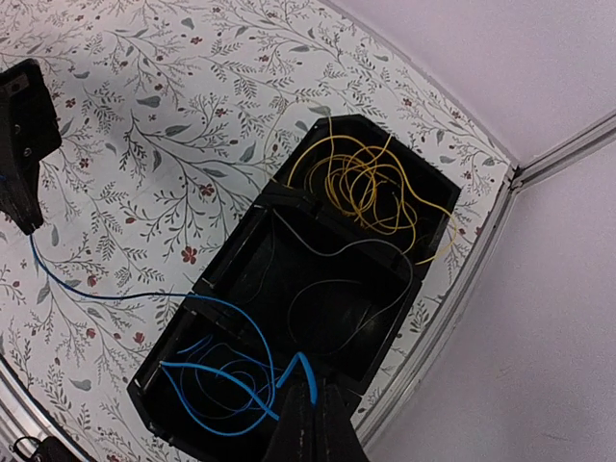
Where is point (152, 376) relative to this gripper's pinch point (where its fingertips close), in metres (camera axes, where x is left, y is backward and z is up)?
(0.142, -0.158, -0.080)

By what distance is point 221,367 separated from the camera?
0.990ft

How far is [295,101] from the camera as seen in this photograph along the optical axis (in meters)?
0.41

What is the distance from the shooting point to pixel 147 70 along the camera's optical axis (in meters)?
0.38

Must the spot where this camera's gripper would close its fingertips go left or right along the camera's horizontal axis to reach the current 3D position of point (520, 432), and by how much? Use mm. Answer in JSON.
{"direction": "right", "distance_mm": 178}

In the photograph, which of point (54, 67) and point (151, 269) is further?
point (54, 67)

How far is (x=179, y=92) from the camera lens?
0.38m

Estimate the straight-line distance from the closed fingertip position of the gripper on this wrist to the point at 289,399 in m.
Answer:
0.01

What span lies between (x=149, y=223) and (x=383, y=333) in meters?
0.27

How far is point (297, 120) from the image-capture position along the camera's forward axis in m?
0.40

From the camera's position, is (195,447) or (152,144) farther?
(152,144)

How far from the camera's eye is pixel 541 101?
0.40 meters

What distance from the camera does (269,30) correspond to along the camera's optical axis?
1.446ft

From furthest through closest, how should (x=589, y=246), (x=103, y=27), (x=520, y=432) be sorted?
(x=103, y=27), (x=589, y=246), (x=520, y=432)

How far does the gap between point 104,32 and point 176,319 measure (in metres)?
0.45

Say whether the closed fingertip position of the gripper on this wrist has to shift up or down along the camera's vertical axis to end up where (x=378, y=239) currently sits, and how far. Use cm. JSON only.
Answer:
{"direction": "up", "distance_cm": 4.3}

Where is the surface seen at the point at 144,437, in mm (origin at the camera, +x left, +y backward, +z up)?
(173, -267, -219)

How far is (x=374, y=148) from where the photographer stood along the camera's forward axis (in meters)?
0.35

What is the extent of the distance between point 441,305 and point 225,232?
0.28m

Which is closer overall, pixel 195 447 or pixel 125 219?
pixel 195 447

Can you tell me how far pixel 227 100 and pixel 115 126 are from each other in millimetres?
148

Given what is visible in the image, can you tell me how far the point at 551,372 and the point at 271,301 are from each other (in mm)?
285

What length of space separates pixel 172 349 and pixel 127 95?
32.1 centimetres

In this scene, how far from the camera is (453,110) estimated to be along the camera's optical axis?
481 millimetres

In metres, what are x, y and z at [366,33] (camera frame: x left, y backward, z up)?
(-0.097, -0.486, 0.333)

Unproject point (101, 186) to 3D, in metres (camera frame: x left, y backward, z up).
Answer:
(0.240, -0.327, 0.050)

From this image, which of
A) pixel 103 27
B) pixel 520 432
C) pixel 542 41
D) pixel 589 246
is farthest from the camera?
pixel 103 27
